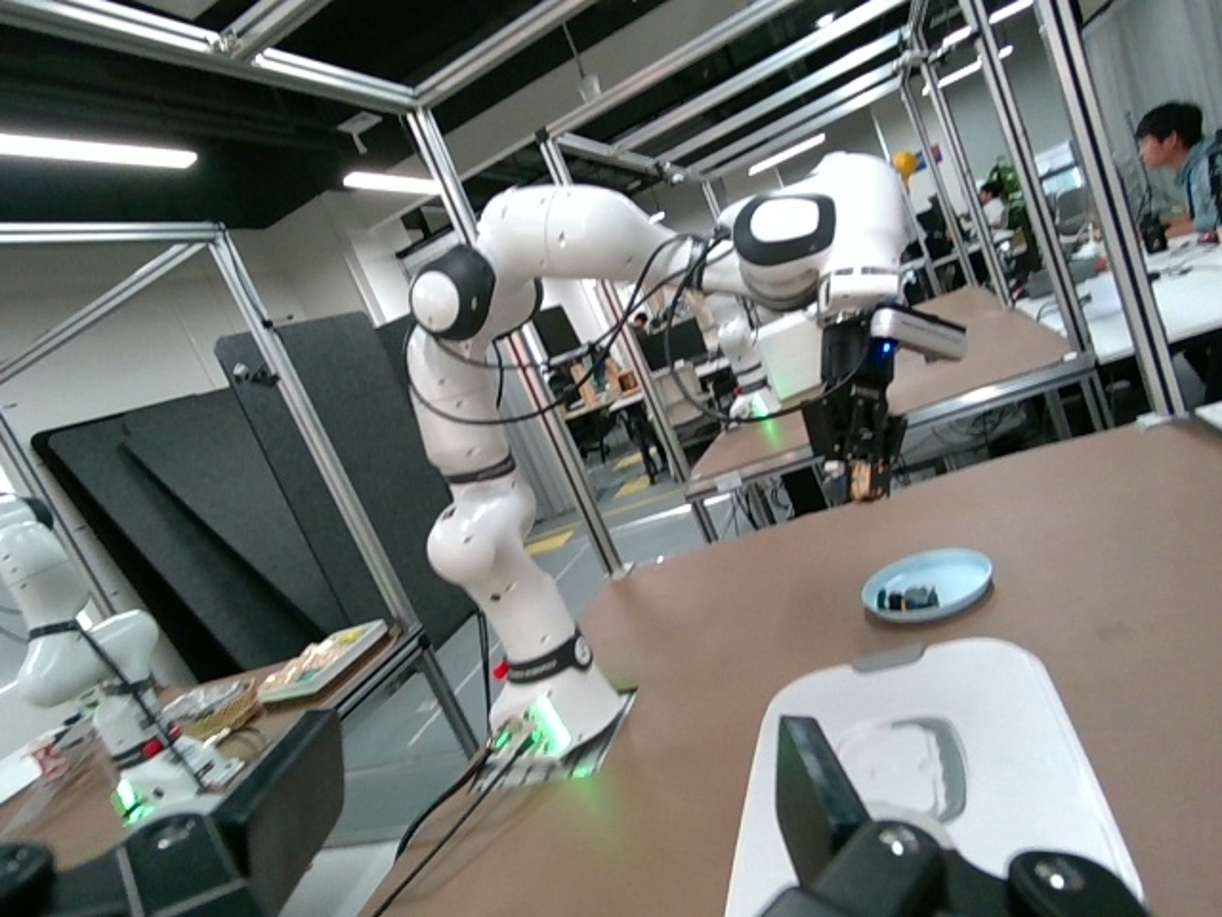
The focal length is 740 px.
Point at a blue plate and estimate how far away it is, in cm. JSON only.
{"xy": [927, 583], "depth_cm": 108.5}
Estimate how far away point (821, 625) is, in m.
1.113
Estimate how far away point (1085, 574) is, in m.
0.953
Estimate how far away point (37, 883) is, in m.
0.096
